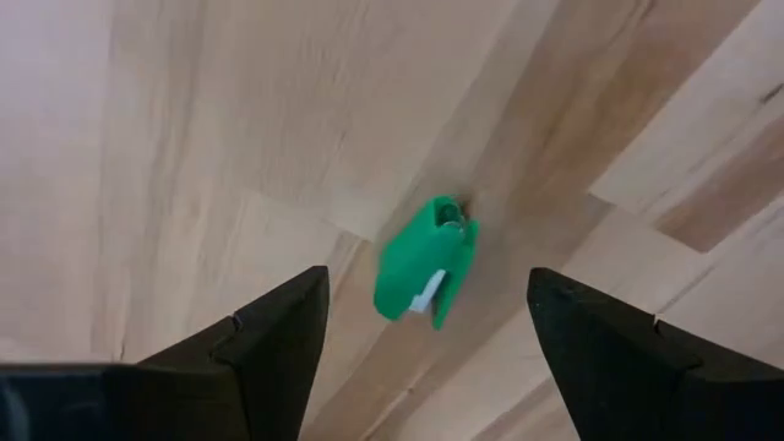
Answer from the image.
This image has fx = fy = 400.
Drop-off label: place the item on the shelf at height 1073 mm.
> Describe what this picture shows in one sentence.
A small green plastic object with a shiny metal part lies on a pale wooden surface between two black gripper fingers.
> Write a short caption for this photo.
Gripper above a small item on wood
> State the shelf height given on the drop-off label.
1073 mm
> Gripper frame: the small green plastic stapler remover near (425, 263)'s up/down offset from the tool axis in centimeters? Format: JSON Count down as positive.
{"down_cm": -0.7}
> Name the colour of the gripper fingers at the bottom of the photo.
The gripper fingers are black.
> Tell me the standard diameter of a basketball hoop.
About 46 cm (18 inches)
